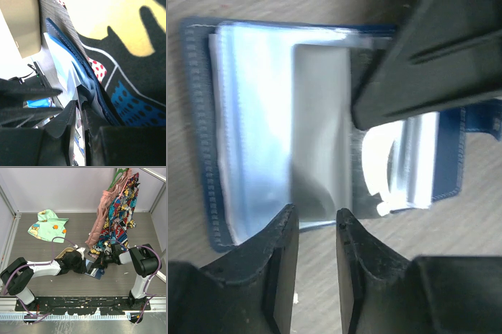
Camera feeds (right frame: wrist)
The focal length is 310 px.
(1) Verify: TCP axis passes within 3 cm of the grey credit card at (322, 143).
A: Yes B: No
Solution: A
(2) Which way must you shift to be aligned with the navy card holder at (201, 143): left or right?
A: right B: left
Solution: B
(3) Tell me the along-axis distance from the gripper's tips to the grey credit card at (322, 143). I need it in centimetres. A rough figure will do.
Solution: 3 cm
